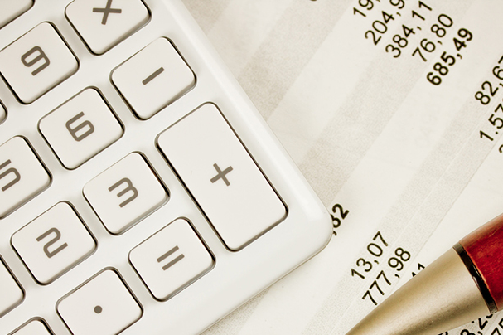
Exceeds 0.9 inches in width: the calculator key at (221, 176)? no
